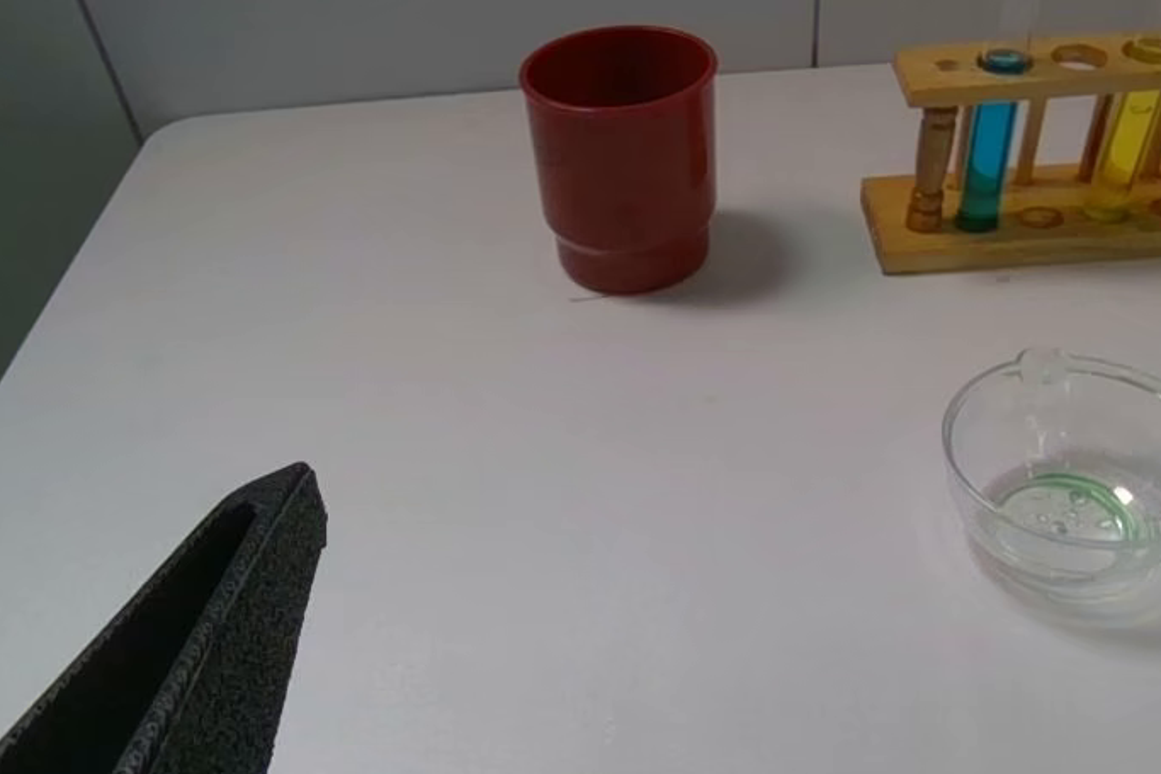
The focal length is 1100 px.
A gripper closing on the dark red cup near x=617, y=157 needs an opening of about 76 mm.
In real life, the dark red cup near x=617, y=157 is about 116 mm long.
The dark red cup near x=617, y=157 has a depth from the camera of 436 mm.
